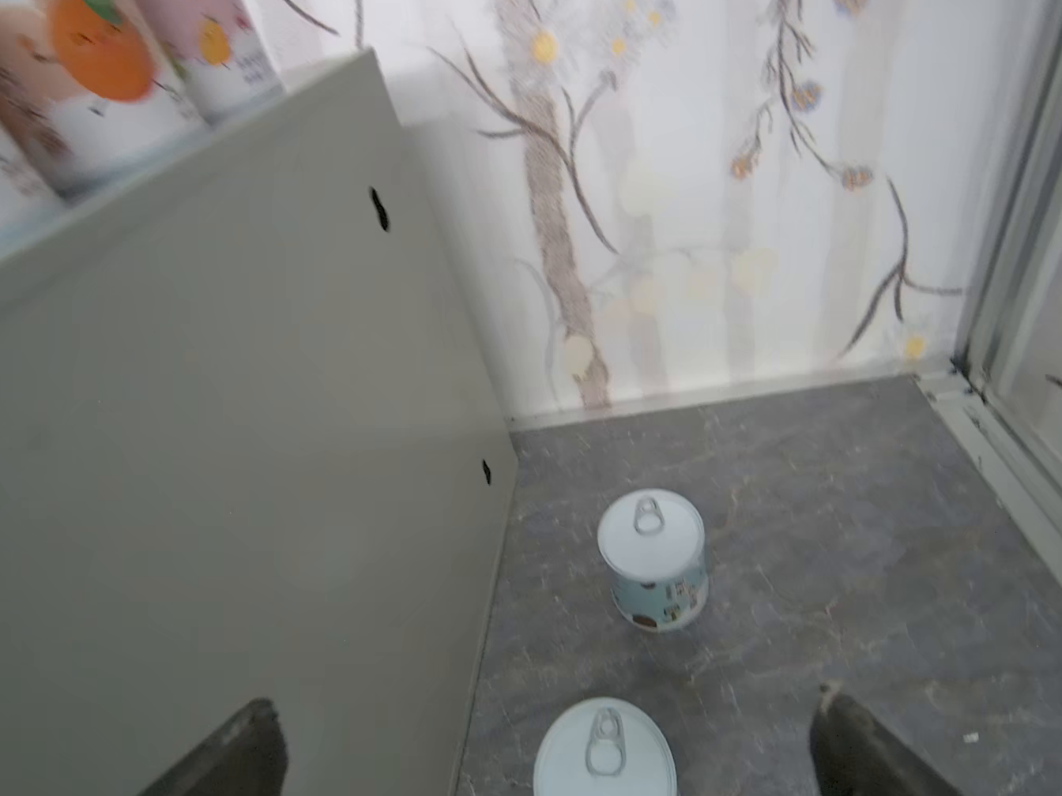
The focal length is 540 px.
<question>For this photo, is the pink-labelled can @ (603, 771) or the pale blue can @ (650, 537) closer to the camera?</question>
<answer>pink-labelled can</answer>
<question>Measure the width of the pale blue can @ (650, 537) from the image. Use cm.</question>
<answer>7</answer>
